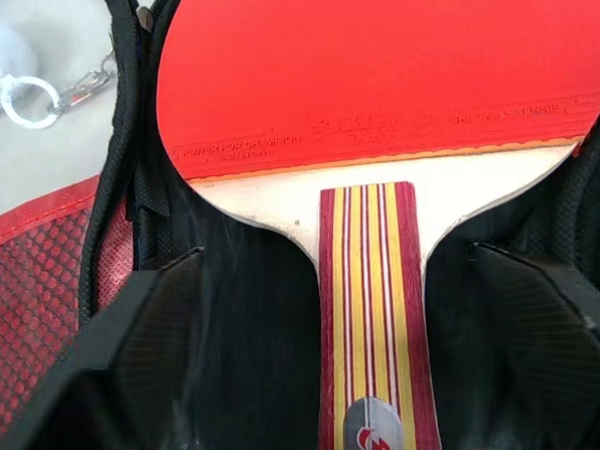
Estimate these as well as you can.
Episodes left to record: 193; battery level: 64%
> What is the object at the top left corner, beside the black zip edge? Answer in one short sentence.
It is a whitish round object with a white ring and a small metal clasp attached.
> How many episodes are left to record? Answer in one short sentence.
There are 193 episodes left to record.
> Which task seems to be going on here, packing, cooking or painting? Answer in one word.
Packing
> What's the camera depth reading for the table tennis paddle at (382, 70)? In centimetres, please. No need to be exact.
12 cm
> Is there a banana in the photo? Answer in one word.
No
